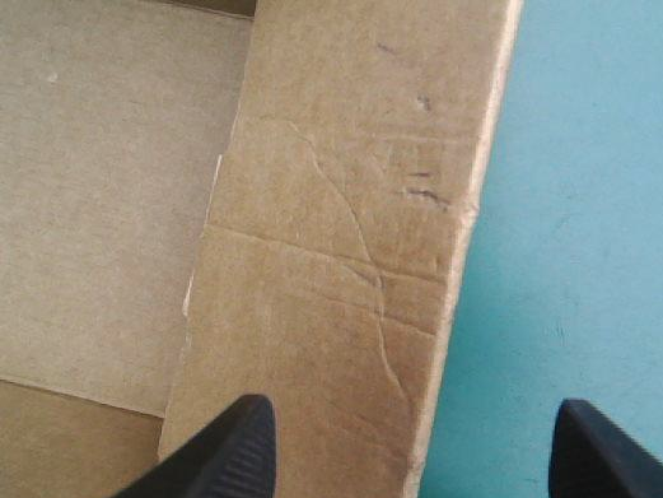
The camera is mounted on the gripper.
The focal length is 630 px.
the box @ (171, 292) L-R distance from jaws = 4.1 in to the left.
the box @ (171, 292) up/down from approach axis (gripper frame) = 1.2 in down.
